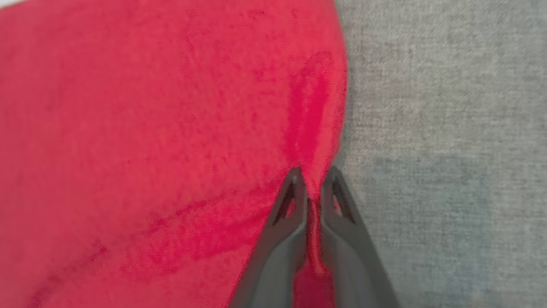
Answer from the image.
Q1. Let me know the depth of point (475, 200).
A1. 0.094 m

Q2. How far is point (502, 248) from where the picture was taken?
A2. 0.091 m

Q3. what depth is point (370, 4) at
A3. 0.106 m

Q4. What is the true 3D distance from point (475, 200) to point (357, 125)?
A4. 0.043 m

Q5. Quick one: how much further out is point (248, 23) than point (458, 274)?
A5. 0.025 m

Q6. In this picture, how far from the camera is point (357, 125)?
A6. 0.105 m

Q7. Depth of point (147, 304) from the viewer?
A7. 0.126 m

